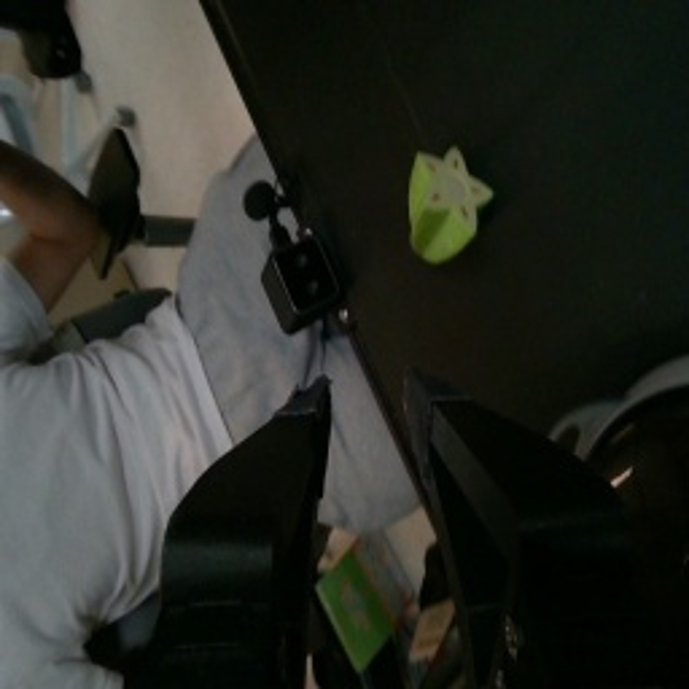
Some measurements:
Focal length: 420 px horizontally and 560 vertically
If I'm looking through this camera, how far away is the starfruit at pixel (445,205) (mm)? 240 mm
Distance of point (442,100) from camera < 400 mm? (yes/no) yes
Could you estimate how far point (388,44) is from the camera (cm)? 28.3 cm
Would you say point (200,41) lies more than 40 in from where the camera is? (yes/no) yes
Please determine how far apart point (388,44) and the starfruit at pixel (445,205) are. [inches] 4.2 in
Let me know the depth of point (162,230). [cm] 85.0 cm
